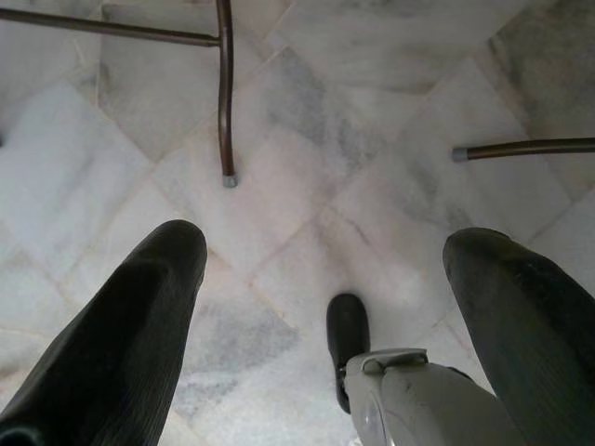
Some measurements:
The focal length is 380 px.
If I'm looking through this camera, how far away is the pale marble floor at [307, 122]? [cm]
67.1 cm
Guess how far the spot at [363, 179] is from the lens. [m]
0.658 m
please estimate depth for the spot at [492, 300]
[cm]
8.0 cm
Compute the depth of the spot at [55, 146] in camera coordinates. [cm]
69.6 cm
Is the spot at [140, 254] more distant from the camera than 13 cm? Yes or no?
No
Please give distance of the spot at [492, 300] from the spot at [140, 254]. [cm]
7.5 cm
